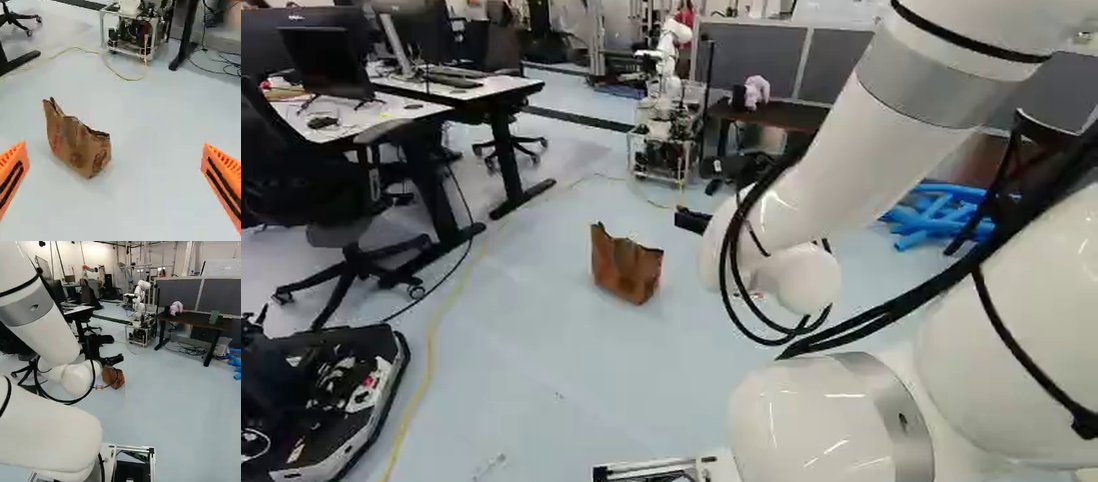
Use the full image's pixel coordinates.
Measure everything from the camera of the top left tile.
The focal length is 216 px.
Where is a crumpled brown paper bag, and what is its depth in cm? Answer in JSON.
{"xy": [78, 145], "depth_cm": 101.2}
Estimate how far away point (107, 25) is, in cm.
231.6
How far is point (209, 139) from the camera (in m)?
1.276
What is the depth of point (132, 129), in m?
1.328
